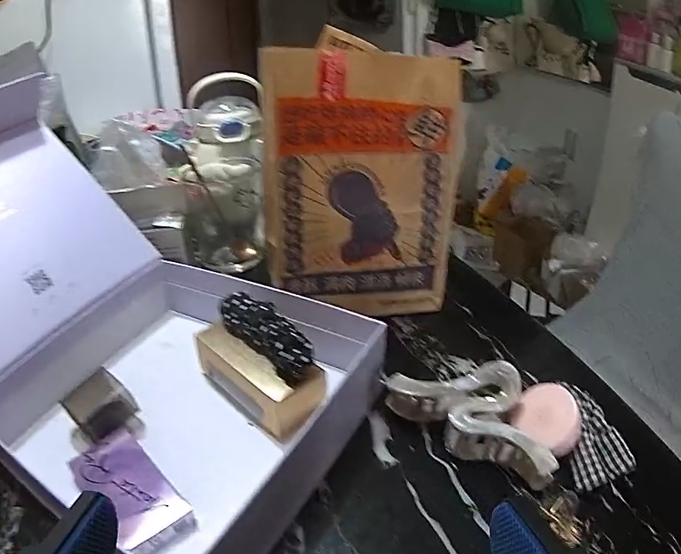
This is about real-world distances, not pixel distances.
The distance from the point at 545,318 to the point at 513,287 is 0.191 meters.
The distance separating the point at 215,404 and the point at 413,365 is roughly 0.160 meters.
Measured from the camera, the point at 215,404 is 0.329 meters away.
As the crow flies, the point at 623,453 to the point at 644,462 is 0.038 meters.
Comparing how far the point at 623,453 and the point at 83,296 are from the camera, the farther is the point at 83,296.
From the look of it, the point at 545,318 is 1.429 meters from the camera.
